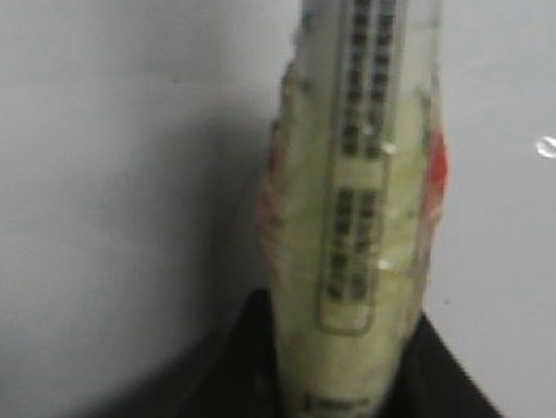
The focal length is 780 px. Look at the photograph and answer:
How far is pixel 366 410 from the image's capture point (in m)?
0.088

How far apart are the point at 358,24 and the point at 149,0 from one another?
45 mm

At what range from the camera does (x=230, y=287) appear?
0.119 metres

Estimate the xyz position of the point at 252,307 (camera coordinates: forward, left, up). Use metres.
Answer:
(0.107, 0.003, -0.013)

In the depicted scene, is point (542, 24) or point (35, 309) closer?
point (35, 309)

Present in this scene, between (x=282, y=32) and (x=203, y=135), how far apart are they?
1.9 centimetres

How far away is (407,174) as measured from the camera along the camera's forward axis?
77 mm

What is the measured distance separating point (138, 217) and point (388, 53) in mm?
53

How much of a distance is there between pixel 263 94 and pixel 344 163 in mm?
41

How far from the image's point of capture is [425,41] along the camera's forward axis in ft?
0.235

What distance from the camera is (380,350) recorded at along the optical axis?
0.085m

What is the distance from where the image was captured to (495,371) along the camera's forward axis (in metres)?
0.138

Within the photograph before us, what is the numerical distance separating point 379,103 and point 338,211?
12 millimetres

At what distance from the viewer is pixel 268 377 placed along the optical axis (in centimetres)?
9.0

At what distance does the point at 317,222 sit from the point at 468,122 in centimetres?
5.8

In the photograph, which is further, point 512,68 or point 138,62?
point 512,68

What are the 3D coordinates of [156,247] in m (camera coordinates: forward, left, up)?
(0.113, 0.017, -0.005)

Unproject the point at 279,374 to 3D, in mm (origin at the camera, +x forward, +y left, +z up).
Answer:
(90, 0, -18)

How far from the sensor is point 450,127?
0.127m

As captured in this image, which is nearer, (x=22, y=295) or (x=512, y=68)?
(x=22, y=295)

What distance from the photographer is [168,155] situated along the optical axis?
11.1 cm
